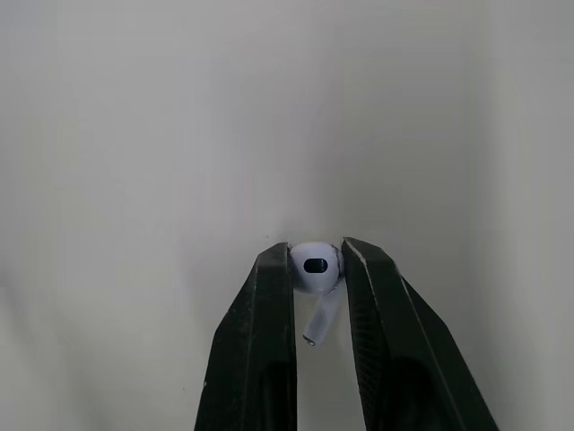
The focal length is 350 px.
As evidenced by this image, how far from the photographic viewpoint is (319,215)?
0.10 metres

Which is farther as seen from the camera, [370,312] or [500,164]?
[500,164]

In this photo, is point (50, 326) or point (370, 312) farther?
point (50, 326)

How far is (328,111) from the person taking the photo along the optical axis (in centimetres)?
9.5

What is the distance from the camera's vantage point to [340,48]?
9.2cm

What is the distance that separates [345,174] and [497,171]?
1.71 inches

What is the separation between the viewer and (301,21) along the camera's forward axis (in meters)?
0.09

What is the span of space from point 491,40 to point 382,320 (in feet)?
0.26

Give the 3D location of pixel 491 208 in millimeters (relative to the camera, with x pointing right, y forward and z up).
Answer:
(59, 101, 2)

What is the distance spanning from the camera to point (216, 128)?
0.10 metres

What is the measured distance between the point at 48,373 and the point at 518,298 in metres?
0.15

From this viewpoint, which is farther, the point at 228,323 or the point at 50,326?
the point at 50,326

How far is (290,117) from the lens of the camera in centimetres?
9.6

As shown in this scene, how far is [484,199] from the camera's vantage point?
0.329 ft

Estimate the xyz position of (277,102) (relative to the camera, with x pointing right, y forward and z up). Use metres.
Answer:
(-0.003, 0.095, 0.031)

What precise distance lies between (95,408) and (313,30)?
0.14 meters

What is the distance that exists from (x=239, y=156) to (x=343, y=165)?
2.9 cm

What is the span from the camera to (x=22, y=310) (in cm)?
11.0

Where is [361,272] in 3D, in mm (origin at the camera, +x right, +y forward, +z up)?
(17, 79, -13)

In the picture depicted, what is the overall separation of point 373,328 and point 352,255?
0.02m

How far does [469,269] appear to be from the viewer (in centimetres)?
10.4
